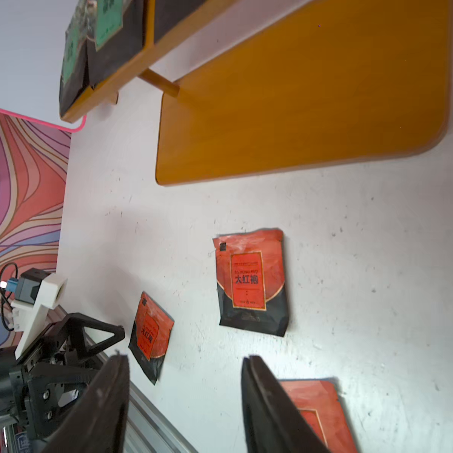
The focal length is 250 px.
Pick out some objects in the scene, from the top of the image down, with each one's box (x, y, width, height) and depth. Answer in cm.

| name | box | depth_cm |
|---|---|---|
| red tea packet | [213, 229, 76, 107] | 24.3 |
| red tea packet | [129, 292, 45, 93] | 35.7 |
| red tea packet | [280, 380, 77, 73] | 19.6 |

